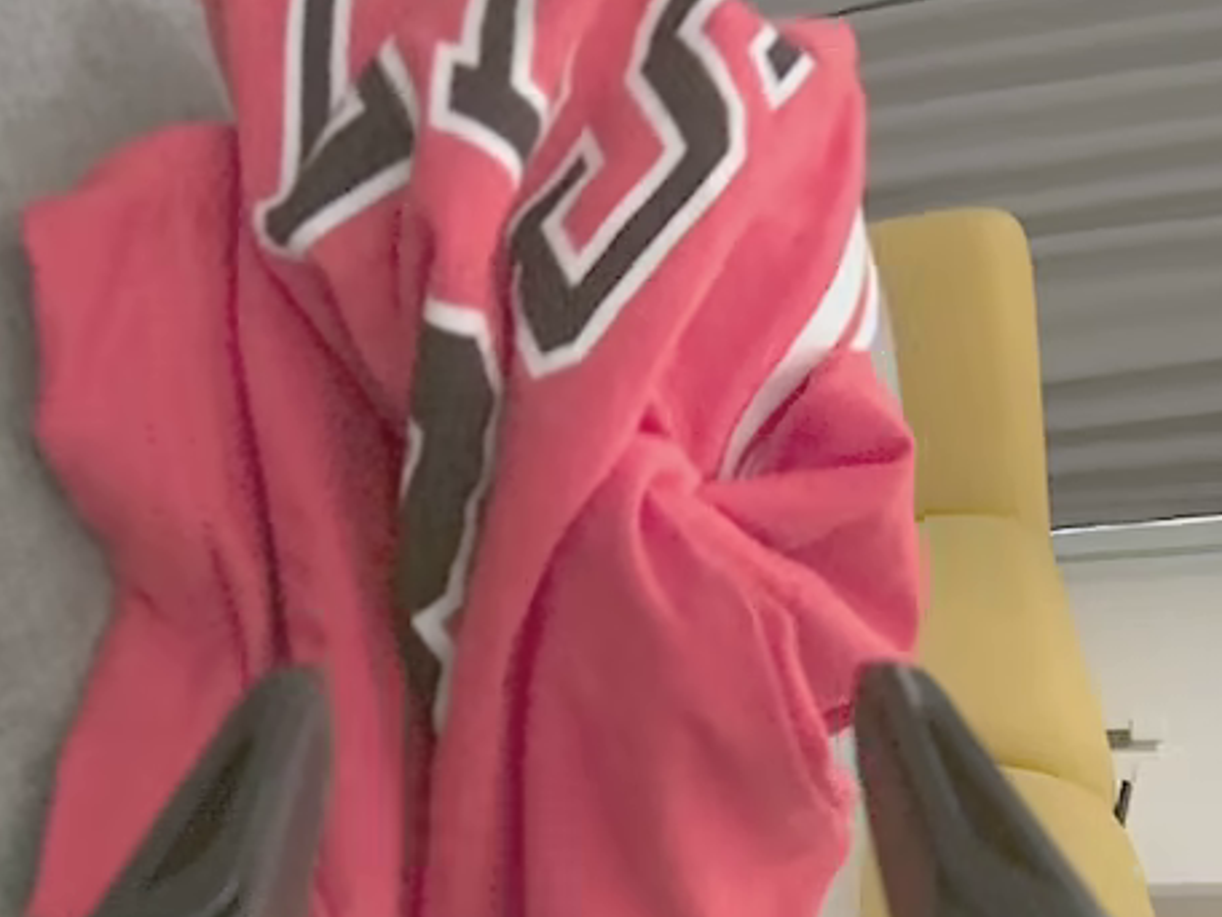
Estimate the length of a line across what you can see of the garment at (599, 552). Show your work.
True size ≈ 11.2 cm
Edges: (105, 552), (917, 552)
Apparent size = 917 - 105 = 812 px
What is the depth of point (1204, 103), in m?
2.91
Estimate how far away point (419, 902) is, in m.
0.16
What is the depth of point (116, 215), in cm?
14.8
